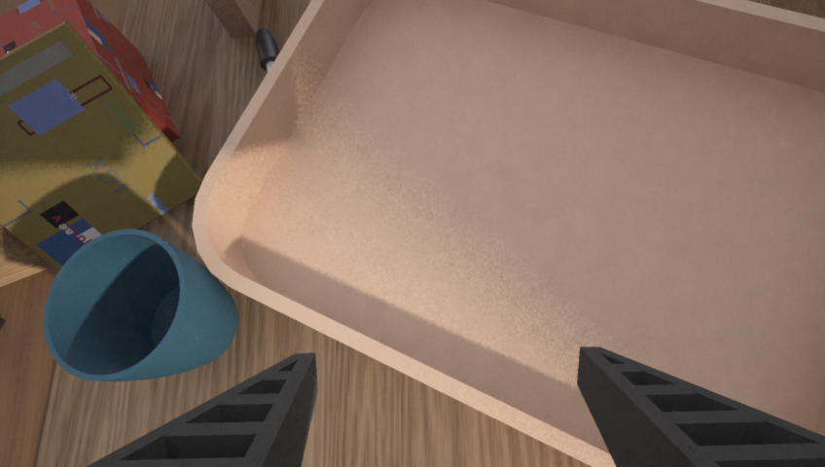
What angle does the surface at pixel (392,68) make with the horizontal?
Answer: 0 degrees
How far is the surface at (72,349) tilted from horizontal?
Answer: 88 degrees
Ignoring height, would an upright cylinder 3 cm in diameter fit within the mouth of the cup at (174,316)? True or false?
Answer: True
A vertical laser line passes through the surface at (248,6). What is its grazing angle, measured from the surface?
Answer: 0 degrees
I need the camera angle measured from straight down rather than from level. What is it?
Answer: 20 degrees
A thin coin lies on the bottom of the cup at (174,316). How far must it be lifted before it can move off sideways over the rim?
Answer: 5 cm
